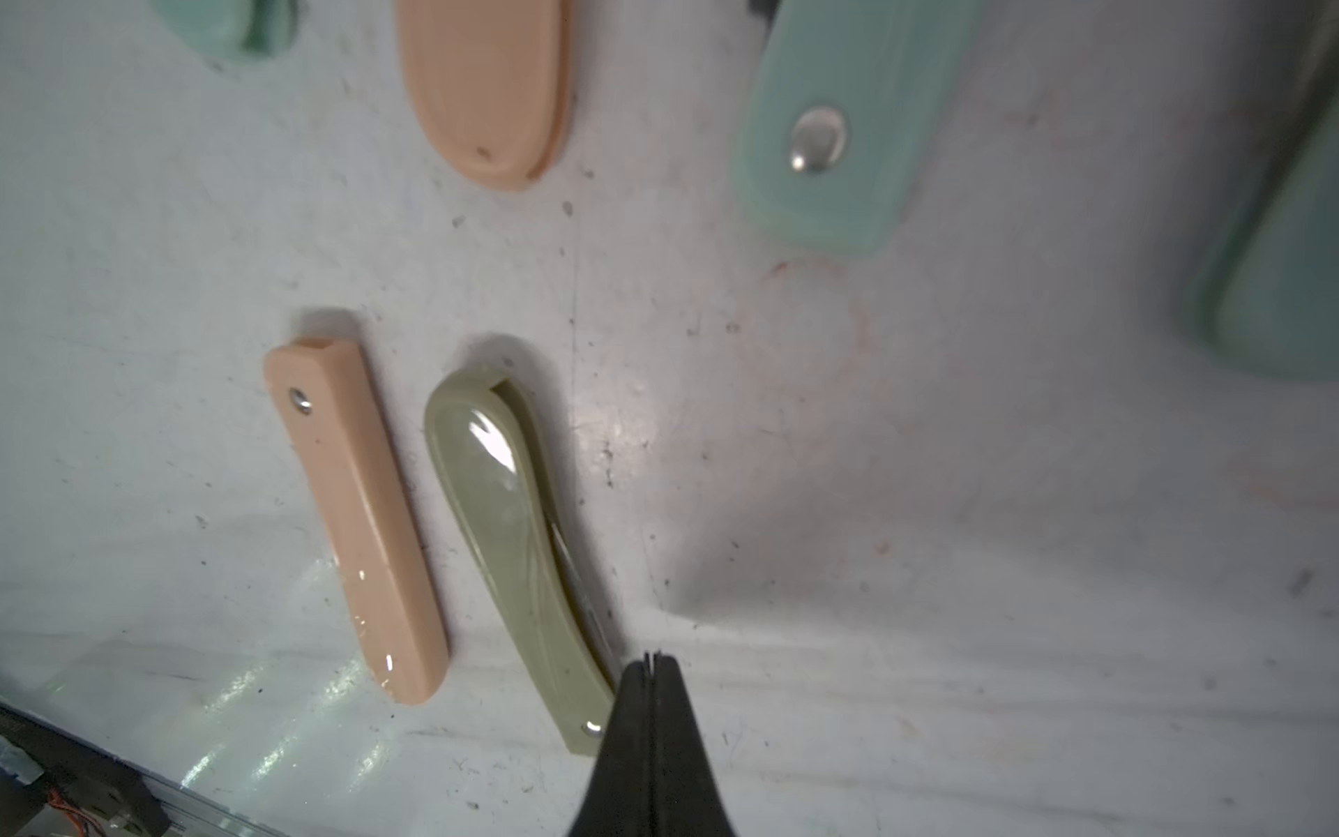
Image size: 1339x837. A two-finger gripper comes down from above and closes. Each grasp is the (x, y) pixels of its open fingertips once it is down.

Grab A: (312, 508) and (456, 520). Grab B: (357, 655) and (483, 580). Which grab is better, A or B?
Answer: A

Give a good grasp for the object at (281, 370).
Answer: [[313, 551], [483, 564]]

